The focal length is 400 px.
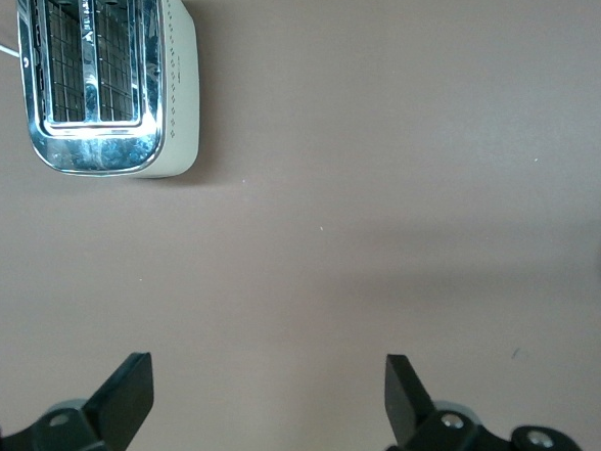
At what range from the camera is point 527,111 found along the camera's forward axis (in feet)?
1.953

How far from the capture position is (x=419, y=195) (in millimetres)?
605

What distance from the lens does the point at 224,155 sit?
597mm

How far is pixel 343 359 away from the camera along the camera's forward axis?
0.629 meters

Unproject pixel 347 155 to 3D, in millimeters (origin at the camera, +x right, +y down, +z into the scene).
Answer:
(70, -104, 599)

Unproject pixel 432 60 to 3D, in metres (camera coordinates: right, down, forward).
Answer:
(0.195, -0.243, 0.587)

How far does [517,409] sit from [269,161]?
563 millimetres

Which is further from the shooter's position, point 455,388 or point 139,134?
point 455,388

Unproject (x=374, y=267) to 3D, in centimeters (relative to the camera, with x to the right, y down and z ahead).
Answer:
(11.4, 6.5, 61.5)

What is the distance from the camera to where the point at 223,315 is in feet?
2.036

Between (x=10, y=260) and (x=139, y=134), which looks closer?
(x=139, y=134)

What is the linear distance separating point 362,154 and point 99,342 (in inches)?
19.98

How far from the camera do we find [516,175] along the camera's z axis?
60.4cm

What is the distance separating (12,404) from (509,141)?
88.9cm

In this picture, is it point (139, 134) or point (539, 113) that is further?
point (539, 113)

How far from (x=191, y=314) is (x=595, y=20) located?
29.33 inches

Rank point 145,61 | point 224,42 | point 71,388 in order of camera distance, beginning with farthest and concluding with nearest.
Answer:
point 71,388 > point 224,42 > point 145,61

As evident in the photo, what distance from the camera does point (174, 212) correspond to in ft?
1.983

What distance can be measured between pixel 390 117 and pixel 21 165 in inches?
22.28

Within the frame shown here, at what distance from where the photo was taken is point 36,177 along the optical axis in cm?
59.7

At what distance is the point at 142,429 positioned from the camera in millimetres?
638

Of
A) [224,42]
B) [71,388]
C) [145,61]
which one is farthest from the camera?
[71,388]

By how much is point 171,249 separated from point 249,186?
0.156 meters
